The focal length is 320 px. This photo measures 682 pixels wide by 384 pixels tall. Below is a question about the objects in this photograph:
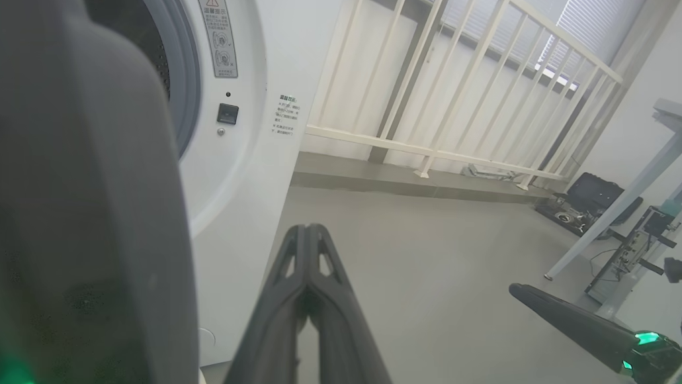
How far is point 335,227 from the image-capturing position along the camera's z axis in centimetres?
118.0

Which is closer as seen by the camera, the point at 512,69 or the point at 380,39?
the point at 380,39

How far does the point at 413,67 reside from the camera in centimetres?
150.7

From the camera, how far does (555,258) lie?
62.39 inches

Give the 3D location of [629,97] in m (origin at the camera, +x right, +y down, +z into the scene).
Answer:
(1.897, -0.621, 2.219)

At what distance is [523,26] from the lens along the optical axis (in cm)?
163.4

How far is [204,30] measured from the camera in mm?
314

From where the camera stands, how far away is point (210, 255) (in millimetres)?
422

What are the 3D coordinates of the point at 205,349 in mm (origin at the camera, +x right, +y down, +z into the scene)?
(-219, 256, 507)

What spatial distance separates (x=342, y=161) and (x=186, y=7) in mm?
1416

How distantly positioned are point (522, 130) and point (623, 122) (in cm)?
77.8

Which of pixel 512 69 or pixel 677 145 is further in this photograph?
pixel 512 69

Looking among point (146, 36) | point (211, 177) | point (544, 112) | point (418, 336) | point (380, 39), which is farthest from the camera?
point (544, 112)

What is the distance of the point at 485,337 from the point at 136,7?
3.337 feet

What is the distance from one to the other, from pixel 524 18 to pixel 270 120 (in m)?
1.728

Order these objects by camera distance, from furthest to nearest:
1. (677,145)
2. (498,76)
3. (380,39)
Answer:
(498,76) > (380,39) > (677,145)

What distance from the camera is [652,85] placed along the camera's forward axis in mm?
2118

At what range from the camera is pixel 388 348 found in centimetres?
74.7

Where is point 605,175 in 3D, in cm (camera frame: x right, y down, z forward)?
(178.8, -10.9, 228.6)

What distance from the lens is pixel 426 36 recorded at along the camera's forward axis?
4.776 ft

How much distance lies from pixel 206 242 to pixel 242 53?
0.234 metres

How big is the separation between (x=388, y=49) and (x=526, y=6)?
0.665 metres
